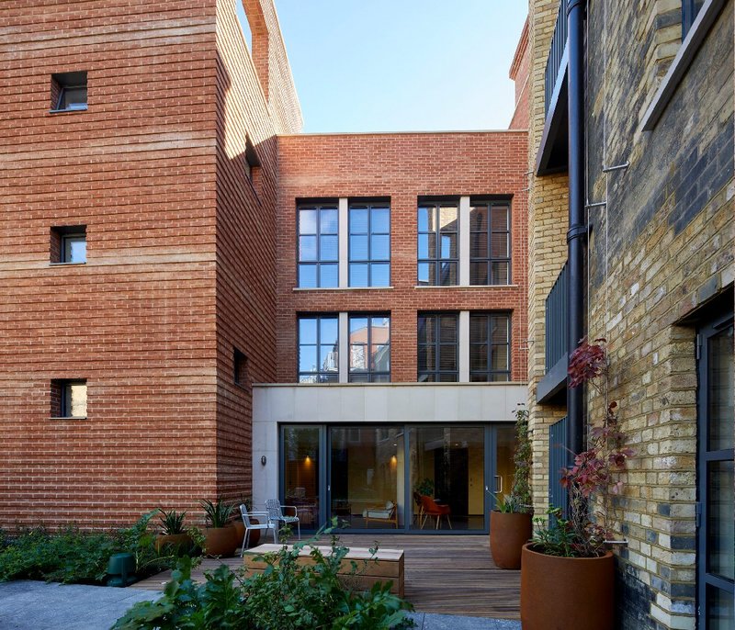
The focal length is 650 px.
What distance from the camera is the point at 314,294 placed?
14.3 m

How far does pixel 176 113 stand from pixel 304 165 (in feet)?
15.1

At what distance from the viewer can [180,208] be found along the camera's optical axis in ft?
33.2

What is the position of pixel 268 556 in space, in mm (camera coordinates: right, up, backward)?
(-830, -2034, -5465)

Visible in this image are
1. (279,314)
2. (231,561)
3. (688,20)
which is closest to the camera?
(688,20)

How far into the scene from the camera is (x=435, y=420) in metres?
12.8

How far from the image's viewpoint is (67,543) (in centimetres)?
865

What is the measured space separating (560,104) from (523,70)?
1371 centimetres

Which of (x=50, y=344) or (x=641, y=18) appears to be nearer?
(x=641, y=18)

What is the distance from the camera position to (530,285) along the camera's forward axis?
27.8 ft

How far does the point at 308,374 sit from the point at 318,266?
2.41m

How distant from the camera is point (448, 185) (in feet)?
47.0

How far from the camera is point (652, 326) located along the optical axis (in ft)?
12.1

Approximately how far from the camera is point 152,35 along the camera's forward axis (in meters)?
10.4

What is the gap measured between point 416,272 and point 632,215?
10.1 metres

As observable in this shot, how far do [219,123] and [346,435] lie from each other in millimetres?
6464

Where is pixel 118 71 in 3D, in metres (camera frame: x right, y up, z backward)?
(-3.97, 3.90, -10.40)

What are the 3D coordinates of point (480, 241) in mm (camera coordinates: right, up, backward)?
(2520, 1622, -14445)

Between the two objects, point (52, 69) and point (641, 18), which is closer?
point (641, 18)

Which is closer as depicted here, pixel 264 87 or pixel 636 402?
pixel 636 402

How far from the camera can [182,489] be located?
32.0 ft

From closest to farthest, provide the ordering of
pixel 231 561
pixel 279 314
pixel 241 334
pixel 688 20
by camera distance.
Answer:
1. pixel 688 20
2. pixel 231 561
3. pixel 241 334
4. pixel 279 314

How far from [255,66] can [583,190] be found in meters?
11.0
